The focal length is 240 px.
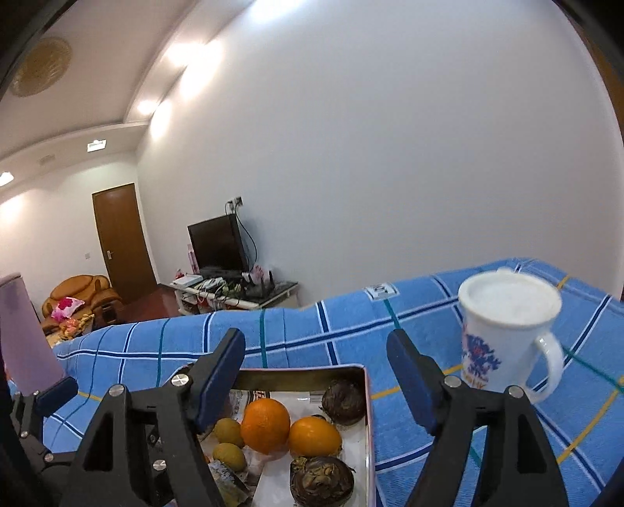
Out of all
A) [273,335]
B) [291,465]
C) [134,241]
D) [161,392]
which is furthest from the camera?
[134,241]

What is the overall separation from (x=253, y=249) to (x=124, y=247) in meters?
3.248

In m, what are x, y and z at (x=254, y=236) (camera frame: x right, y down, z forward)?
(-0.446, -0.238, 1.726)

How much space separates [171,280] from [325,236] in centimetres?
298.1

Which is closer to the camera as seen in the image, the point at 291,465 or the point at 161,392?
the point at 161,392

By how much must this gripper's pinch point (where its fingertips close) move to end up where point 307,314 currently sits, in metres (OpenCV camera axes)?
(-0.010, 0.017, 0.155)

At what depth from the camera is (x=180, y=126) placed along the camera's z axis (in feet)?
6.461

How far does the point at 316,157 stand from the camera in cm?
123.4

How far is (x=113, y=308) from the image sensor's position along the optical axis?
2.296 m

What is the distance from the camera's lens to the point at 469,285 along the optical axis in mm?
183

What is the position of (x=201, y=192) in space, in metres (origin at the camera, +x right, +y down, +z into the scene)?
(-1.075, -0.724, 2.013)

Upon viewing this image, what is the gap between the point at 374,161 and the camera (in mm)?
1062

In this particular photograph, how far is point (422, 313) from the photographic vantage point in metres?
0.255

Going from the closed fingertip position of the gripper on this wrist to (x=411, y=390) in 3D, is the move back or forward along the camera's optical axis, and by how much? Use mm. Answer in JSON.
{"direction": "back", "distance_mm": 50}

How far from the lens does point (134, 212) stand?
333.8 cm

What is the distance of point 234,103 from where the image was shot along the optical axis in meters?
1.446

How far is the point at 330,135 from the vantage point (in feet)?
3.743

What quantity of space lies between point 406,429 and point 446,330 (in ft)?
0.413

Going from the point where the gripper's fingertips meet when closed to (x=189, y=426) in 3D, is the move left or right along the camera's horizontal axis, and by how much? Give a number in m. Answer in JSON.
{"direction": "left", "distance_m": 0.038}

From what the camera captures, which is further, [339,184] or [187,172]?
[187,172]

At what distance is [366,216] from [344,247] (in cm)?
22.6

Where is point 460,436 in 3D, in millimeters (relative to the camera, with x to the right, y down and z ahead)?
(41, 47, 45)

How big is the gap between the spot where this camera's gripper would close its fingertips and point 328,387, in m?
0.103

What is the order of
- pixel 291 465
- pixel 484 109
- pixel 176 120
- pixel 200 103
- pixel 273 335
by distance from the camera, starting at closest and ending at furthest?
pixel 291 465
pixel 273 335
pixel 484 109
pixel 200 103
pixel 176 120

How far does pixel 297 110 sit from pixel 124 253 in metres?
3.901

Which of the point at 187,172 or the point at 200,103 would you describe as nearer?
the point at 200,103

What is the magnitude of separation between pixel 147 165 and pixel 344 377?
13.431 feet
